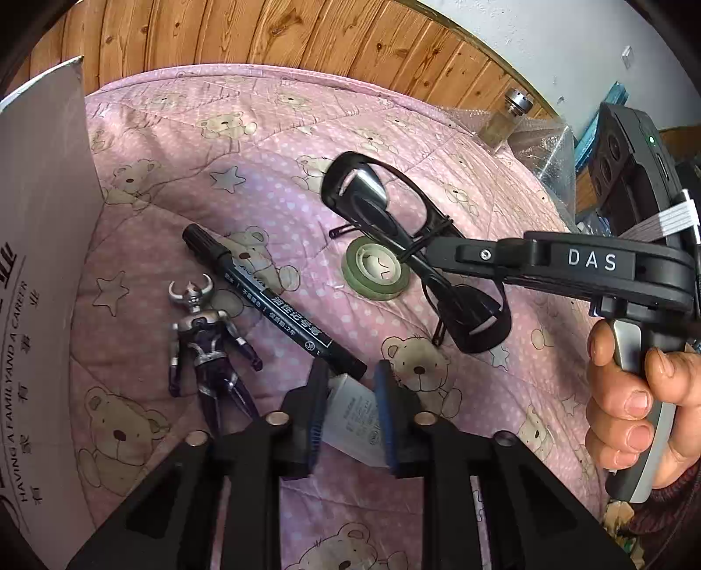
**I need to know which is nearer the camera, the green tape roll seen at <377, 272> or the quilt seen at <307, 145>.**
green tape roll

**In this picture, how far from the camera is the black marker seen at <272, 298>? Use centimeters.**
13.7

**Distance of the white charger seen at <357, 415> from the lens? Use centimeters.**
10.7

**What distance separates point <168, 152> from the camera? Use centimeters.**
17.3

